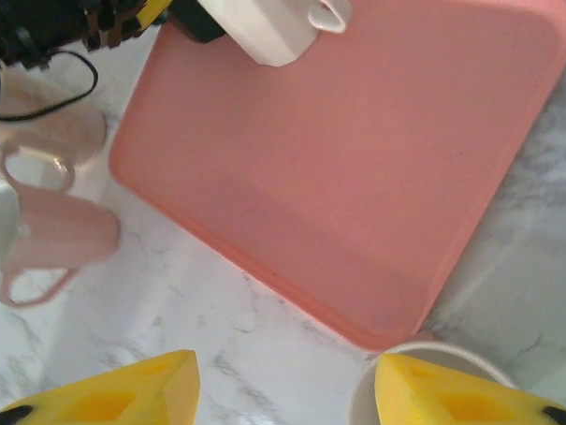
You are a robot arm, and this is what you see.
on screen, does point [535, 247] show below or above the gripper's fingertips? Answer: above
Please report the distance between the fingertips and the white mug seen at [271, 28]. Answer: 28.8 cm
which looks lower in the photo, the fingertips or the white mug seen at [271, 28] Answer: the fingertips
